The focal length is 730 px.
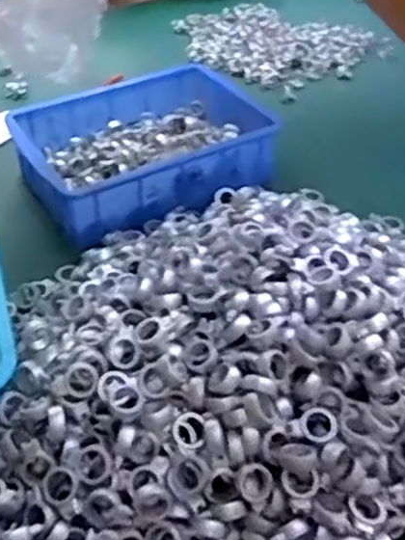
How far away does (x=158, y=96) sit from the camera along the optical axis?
0.963m

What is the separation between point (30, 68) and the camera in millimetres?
456

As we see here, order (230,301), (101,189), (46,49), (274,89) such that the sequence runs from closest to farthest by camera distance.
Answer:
(46,49) < (230,301) < (101,189) < (274,89)

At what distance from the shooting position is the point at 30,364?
592 millimetres

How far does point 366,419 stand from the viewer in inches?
22.52

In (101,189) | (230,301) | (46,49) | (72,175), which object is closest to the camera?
(46,49)

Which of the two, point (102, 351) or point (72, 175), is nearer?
point (102, 351)

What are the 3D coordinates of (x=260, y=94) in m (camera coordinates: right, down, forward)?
(0.088, -0.266, 1.089)

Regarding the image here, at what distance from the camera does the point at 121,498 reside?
0.549 metres

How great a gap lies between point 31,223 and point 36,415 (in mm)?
343

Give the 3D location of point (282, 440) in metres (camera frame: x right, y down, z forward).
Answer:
(0.057, 0.121, 0.570)

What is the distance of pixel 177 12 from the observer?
136.2 cm

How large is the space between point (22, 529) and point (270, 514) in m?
0.173

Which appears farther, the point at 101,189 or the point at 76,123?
the point at 76,123

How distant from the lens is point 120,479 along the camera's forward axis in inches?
21.86

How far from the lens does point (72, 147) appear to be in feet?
2.965

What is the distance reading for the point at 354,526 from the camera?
0.545m

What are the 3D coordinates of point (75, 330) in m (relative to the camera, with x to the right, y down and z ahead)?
(-0.108, 0.050, 0.631)

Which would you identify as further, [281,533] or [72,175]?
[72,175]

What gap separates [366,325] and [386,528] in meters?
0.142

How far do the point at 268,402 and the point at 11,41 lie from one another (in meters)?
0.320

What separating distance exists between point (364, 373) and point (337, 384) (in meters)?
0.023

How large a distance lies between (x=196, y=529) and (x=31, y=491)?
0.124 m
